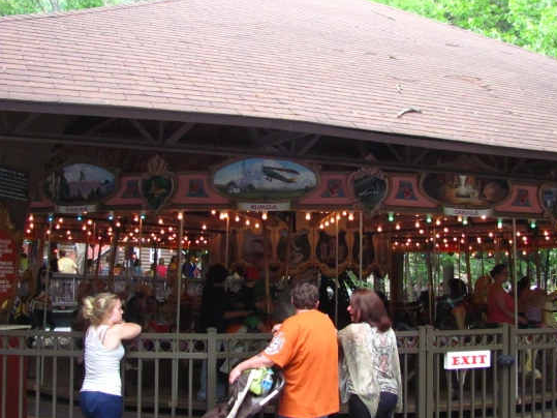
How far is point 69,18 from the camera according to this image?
930cm

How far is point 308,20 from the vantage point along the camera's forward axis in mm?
12767

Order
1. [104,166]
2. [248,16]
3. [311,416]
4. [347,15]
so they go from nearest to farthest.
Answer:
[311,416] < [104,166] < [248,16] < [347,15]

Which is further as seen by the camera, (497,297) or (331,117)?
(497,297)

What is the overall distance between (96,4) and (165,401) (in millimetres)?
22088

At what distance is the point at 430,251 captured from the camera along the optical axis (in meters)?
18.6

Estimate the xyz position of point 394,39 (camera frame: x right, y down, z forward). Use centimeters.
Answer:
(201, -293, 1269)

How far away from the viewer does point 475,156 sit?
32.9 ft

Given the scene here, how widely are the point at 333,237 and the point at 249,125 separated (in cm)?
724

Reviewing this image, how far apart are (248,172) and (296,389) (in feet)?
14.3

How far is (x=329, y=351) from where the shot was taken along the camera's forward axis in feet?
18.7

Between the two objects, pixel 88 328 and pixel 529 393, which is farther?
pixel 529 393

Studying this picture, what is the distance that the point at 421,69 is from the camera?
10605 mm

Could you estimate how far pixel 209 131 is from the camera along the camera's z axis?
35.1ft

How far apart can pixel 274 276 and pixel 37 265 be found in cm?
583

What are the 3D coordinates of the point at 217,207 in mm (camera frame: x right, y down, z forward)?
(-811, -19, 9784)

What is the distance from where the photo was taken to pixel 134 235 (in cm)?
1933

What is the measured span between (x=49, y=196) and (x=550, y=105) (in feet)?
23.5

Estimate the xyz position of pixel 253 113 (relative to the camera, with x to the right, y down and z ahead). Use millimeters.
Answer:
(-217, -840, 6461)

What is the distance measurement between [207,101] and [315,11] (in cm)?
795

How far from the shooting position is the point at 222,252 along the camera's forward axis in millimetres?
14685

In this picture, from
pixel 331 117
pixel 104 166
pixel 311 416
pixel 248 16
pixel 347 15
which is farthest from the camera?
pixel 347 15
